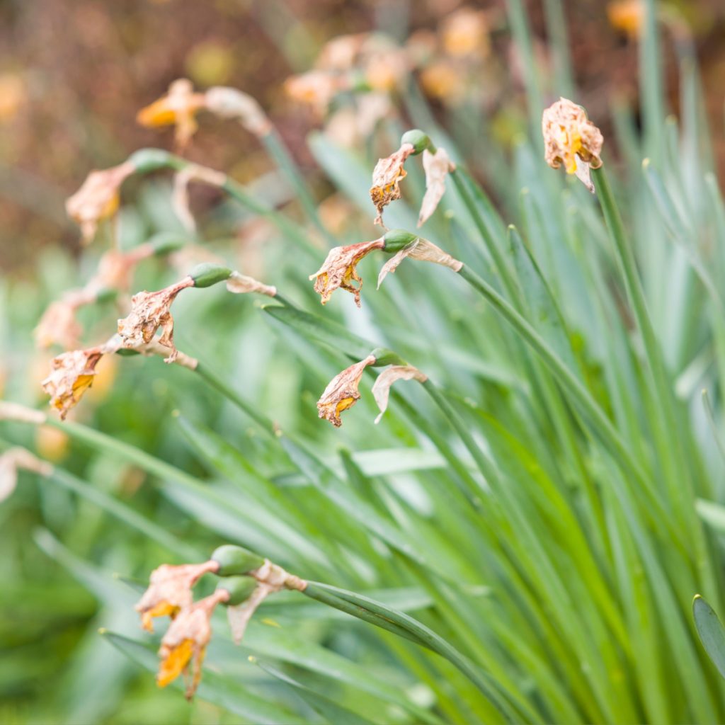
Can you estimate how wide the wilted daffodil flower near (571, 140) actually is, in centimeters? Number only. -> 1.8
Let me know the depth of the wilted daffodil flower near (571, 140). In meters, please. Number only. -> 0.365
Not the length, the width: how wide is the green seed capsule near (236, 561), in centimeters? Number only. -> 0.8
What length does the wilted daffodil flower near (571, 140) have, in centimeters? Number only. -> 3.0
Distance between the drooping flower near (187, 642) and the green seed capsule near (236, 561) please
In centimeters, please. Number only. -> 2.7
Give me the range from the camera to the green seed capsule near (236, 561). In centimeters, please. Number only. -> 34.8
